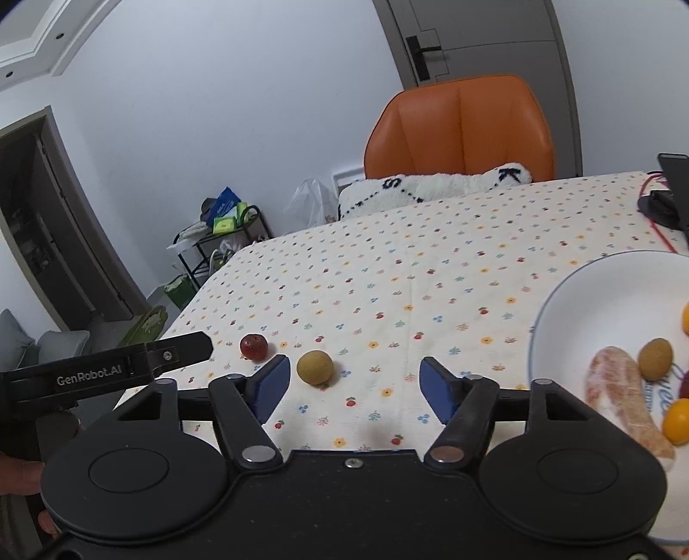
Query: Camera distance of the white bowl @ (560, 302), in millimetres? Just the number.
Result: 172
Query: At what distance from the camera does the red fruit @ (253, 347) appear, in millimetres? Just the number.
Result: 271
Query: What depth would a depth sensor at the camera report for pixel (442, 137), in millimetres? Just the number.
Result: 694
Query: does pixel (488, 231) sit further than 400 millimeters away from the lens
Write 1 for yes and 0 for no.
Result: 0
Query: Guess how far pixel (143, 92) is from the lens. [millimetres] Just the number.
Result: 1464
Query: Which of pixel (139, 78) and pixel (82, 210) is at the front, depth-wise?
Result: pixel (139, 78)
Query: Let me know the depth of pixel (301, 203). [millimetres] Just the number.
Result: 1533
